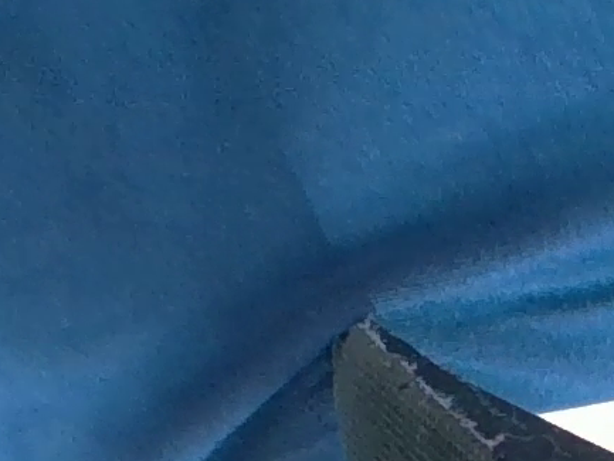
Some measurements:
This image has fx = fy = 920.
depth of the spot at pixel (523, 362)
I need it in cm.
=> 16.2 cm.
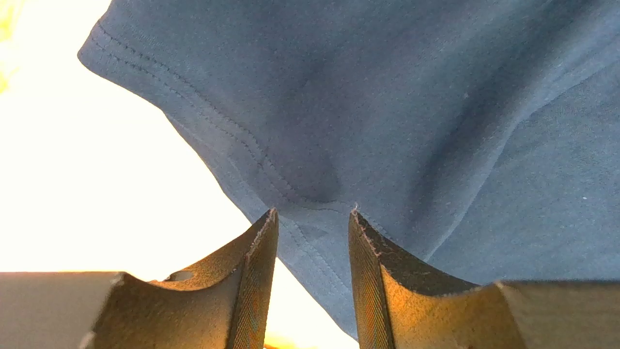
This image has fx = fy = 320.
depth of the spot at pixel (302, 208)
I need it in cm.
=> 16.8 cm.
